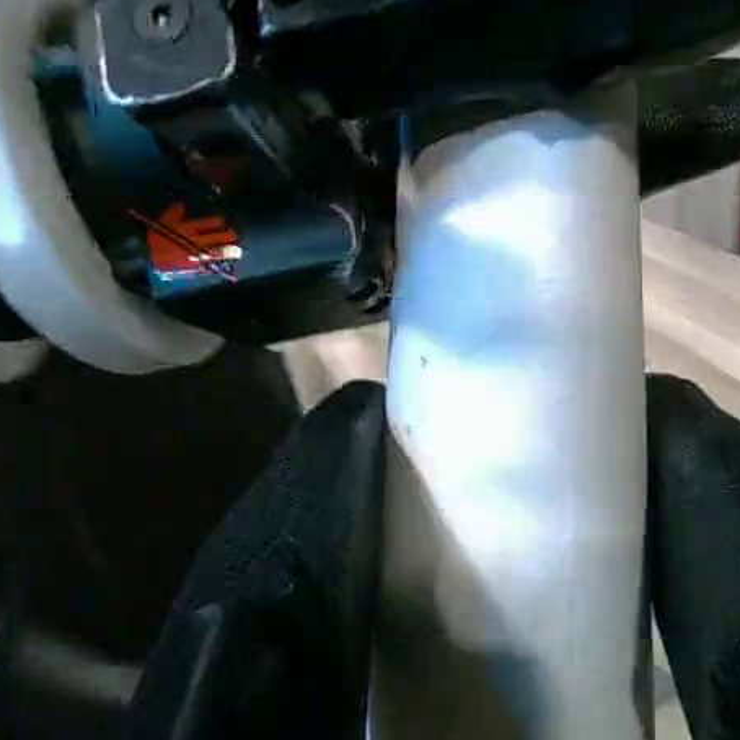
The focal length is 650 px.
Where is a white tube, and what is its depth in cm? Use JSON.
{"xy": [512, 641], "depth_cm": 7.6}
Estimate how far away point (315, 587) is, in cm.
6.5
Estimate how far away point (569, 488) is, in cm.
8.0
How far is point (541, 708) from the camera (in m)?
0.075
